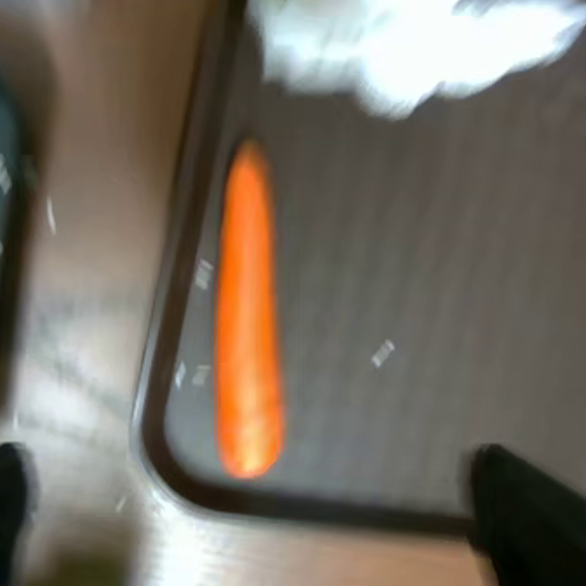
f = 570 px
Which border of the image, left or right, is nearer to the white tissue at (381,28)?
Right.
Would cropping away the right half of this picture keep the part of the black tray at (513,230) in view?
No.
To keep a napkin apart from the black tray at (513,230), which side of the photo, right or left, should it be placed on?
Left.
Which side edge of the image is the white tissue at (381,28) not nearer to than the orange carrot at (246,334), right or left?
Left.
